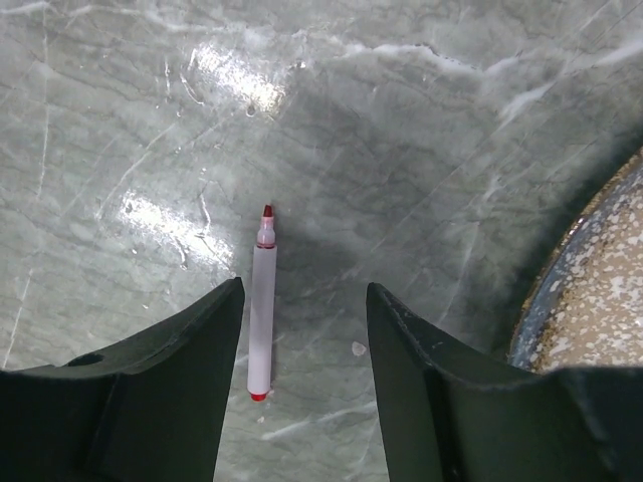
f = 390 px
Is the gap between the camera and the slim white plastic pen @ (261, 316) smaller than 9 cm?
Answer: No
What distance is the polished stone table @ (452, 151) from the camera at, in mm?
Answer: 151
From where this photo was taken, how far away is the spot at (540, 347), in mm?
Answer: 162
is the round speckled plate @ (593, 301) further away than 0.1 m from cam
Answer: Yes
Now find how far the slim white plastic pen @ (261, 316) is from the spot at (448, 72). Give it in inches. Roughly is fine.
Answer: 5
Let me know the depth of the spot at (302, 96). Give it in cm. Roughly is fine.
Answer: 15
